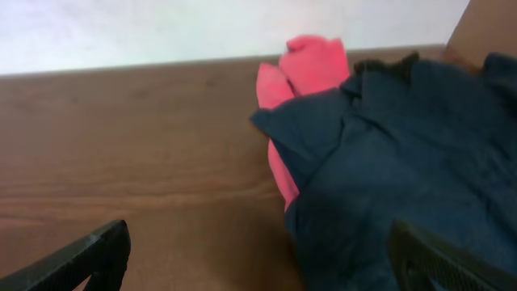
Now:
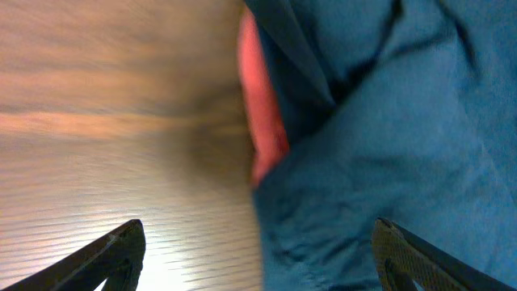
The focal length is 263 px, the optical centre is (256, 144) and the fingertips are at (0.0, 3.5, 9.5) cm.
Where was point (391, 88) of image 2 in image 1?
[348, 155]
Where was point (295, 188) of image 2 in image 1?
[306, 206]
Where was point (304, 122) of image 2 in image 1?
[306, 179]
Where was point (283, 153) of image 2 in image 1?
[297, 196]
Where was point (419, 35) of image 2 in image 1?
[355, 131]
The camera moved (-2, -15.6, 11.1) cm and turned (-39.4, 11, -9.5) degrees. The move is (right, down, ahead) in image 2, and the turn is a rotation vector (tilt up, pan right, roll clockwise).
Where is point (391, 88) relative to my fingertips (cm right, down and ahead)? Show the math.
Same point in image 1: (348, 155)
Lens distortion: small
With the camera's turn undone = (348, 155) rotated by (39.4, -11, 9.5) degrees = (320, -33)
Parallax in y = -33 - 88 = -121 px
Pixels from centre = -33 - 144 = -177 px
Depth = (focal length · move down - pixels from centre · move ahead) / parallax = (263 · (-15.6) - (-177) · 11.1) / (-121) = (-4102.8 - (-1964.7)) / (-121) = -2138.1 / (-121) = 17.7 cm
Right of the camera = (x - centre x) · depth / focal length = (391 - 256) · 17.7 / 263 = 9.1 cm
Down from the camera = (y - centre y) · depth / focal length = (88 - 144) · 17.7 / 263 = -3.8 cm
From the fingertips = (right, down, depth) - fingertips = (9.1, -3.8, 17.7) - (0.0, 3.5, 9.5) = (9.1, -7.3, 8.2) cm
Is that point where the fingertips would close? no
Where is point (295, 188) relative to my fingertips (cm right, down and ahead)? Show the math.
Same point in image 1: (306, 206)
Lens distortion: small
With the camera's turn undone = (306, 206) rotated by (39.4, -11, 9.5) degrees = (260, 20)
Parallax in y = 20 - 188 = -168 px
Pixels from centre = 20 - 144 = -124 px
Depth = (focal length · move down - pixels from centre · move ahead) / parallax = (263 · (-15.6) - (-124) · 11.1) / (-168) = (-4102.8 - (-1376.4)) / (-168) = -2726.4 / (-168) = 16.2 cm
Right of the camera = (x - centre x) · depth / focal length = (295 - 256) · 16.2 / 263 = 2.4 cm
Down from the camera = (y - centre y) · depth / focal length = (188 - 144) · 16.2 / 263 = 2.7 cm
From the fingertips = (right, down, depth) - fingertips = (2.4, 2.7, 16.2) - (0.0, 3.5, 9.5) = (2.4, -0.8, 6.7) cm
Is that point where the fingertips would close? no
